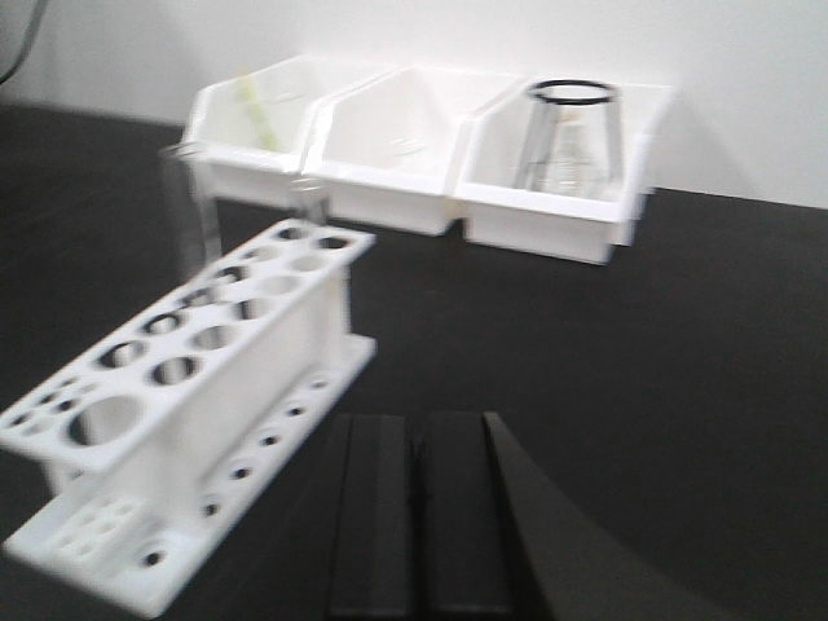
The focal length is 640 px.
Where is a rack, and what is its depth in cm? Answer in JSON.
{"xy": [194, 387], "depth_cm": 30.0}
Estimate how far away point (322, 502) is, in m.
0.089
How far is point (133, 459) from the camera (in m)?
0.317
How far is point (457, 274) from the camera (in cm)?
60.2
